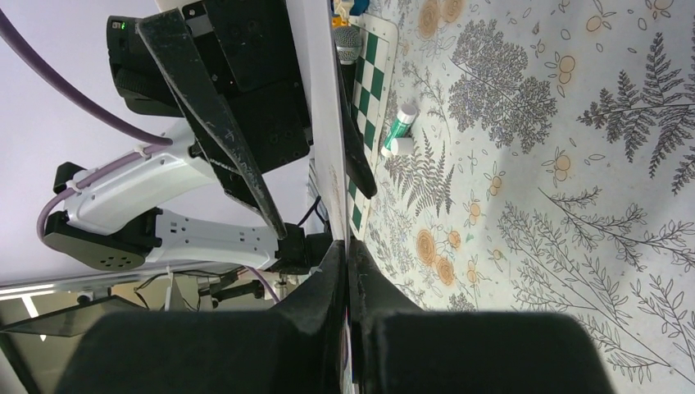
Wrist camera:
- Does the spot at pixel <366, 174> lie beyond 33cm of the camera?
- No.
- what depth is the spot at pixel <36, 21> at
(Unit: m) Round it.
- 0.61m.
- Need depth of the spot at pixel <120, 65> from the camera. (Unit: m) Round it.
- 0.24m.
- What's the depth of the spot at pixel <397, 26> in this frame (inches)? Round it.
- 16in.
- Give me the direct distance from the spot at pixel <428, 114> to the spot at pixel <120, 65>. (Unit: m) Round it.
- 0.27m.
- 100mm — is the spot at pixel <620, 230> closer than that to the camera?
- No.
